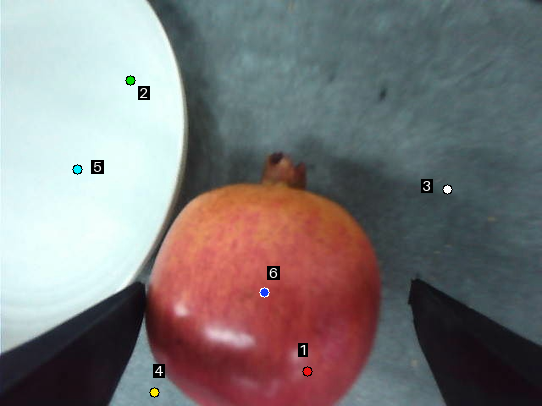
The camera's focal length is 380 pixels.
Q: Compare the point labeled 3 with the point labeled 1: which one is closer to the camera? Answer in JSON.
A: {"value": "point labeled 1"}
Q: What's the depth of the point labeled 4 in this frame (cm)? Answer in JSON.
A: {"value_cm": 18.1}
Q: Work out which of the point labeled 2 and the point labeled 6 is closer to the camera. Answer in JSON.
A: {"value": "point labeled 6"}
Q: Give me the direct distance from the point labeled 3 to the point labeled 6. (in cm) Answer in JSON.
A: {"value_cm": 9.8}
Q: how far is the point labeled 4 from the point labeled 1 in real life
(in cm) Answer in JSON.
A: {"value_cm": 12.0}
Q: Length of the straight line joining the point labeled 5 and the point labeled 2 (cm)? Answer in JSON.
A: {"value_cm": 5.3}
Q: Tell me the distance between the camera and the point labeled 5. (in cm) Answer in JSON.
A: {"value_cm": 19.8}
